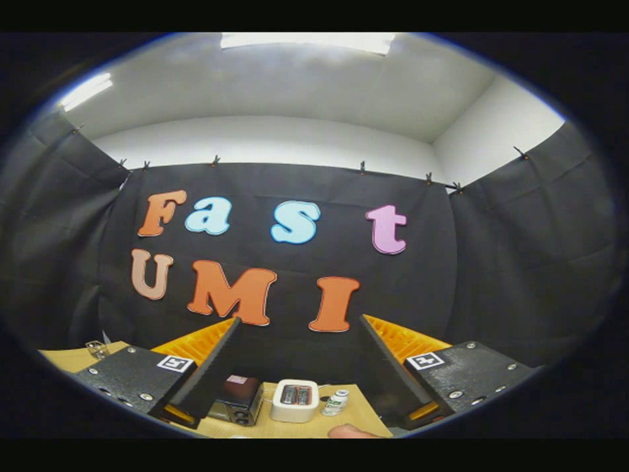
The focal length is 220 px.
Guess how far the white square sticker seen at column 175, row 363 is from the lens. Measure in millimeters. around 62 mm
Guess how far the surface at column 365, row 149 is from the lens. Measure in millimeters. around 2336 mm
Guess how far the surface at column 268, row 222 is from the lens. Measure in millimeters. around 925 mm
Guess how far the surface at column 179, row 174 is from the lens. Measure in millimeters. around 1008 mm
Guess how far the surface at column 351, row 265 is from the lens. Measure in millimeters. around 894 mm
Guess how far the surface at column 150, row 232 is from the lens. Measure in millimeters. around 857 mm
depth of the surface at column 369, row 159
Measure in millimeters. around 2288 mm
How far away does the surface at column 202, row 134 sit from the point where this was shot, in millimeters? around 2009 mm
